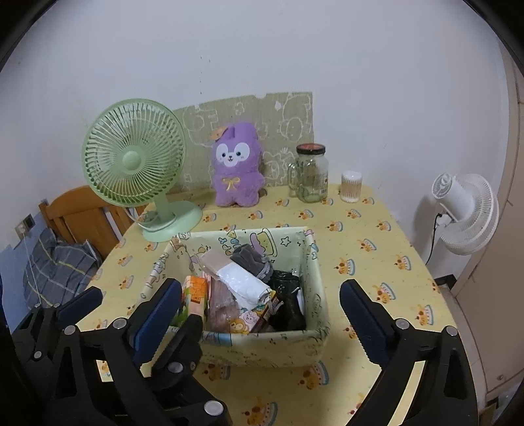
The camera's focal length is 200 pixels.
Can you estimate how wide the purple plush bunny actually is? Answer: About 12.9 centimetres
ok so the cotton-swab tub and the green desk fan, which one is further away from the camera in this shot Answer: The cotton-swab tub
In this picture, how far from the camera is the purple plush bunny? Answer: About 48.1 centimetres
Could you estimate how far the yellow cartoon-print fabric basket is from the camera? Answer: About 23.0 centimetres
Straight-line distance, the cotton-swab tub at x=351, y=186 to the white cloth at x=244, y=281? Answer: About 39.0 centimetres
